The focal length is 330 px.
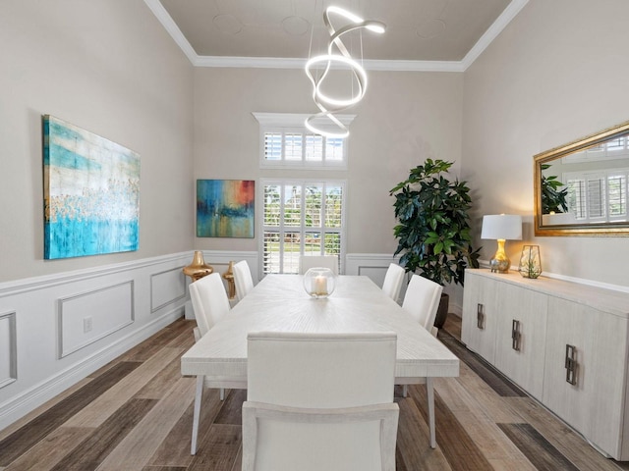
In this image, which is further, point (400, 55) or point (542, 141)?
point (400, 55)

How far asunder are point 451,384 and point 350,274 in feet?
7.56

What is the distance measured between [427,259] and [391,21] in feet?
8.86

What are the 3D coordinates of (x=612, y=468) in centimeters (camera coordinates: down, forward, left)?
(116, 164, -148)

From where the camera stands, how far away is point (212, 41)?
13.6 ft

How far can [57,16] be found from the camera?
221 cm

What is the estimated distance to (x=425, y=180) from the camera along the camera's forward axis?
4.66 metres

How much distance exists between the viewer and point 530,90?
3133mm

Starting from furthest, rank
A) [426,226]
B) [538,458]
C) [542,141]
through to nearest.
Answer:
[426,226]
[542,141]
[538,458]

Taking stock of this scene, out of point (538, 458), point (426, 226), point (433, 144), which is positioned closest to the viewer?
point (538, 458)

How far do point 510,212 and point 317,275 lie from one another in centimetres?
242

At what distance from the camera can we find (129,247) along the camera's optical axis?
3.06 meters

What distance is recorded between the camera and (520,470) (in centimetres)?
163

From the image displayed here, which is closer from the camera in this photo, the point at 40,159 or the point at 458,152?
the point at 40,159

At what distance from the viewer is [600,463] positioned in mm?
1681

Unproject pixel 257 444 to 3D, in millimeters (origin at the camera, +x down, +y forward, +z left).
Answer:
(635, 1004, 171)

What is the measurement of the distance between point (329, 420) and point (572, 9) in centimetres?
346

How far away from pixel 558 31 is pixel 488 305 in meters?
2.36

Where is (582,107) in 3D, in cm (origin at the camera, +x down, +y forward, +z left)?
(-96, 248, -200)

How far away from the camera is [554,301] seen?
213 centimetres

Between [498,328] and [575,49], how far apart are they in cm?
226

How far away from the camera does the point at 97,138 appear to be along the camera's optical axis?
8.56 ft

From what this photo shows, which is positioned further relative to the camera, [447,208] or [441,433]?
[447,208]
